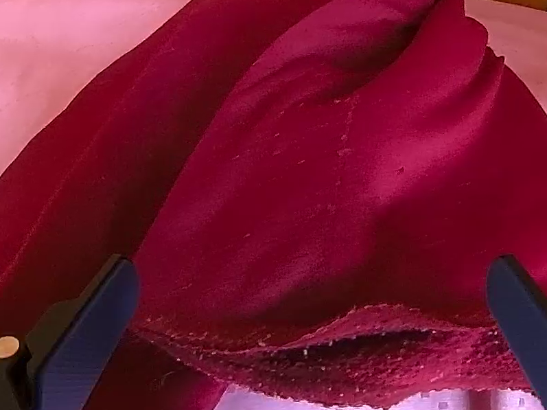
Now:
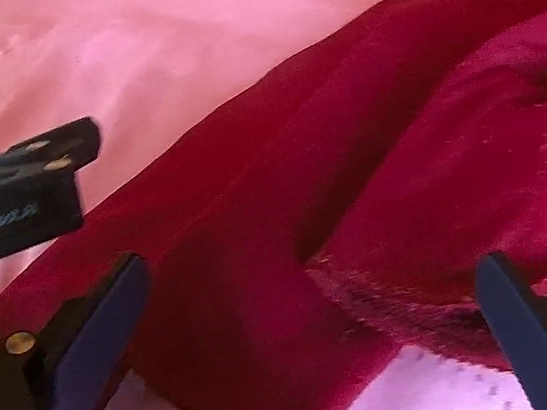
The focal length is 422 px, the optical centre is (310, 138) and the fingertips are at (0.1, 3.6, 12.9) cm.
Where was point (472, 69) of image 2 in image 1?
[268, 66]
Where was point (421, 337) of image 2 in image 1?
[237, 376]
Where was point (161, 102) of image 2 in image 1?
out of view
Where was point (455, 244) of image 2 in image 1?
[245, 279]
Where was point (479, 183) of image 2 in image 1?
[268, 203]
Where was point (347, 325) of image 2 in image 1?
[167, 366]
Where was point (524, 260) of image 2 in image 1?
[324, 292]
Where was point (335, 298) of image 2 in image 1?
[149, 340]
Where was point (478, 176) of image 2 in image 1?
[267, 195]
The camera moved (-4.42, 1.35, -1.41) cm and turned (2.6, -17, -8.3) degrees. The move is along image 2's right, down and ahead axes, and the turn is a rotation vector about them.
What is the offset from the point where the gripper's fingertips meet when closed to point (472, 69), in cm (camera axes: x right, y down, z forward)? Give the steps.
Match in image 1: (268, 66)
Lens distortion: too large to triangulate
Estimated depth: about 21.0 cm
Right of the camera: about 8.6 cm
Down from the camera: about -3.6 cm
Offset = (right, down, depth) - fingertips = (8.6, -3.6, 21.0) - (0.1, 3.6, 12.9) = (8.5, -7.2, 8.1) cm
Is that point where the fingertips would close? no
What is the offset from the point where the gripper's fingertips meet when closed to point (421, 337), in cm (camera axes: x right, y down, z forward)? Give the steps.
Match in image 1: (237, 376)
Lens distortion: too large to triangulate
Estimated depth: about 14.8 cm
Right of the camera: about 4.3 cm
Down from the camera: about 7.8 cm
Offset = (right, down, depth) - fingertips = (4.3, 7.8, 14.8) - (0.1, 3.6, 12.9) = (4.2, 4.2, 1.9) cm
Is that point where the fingertips would close? no
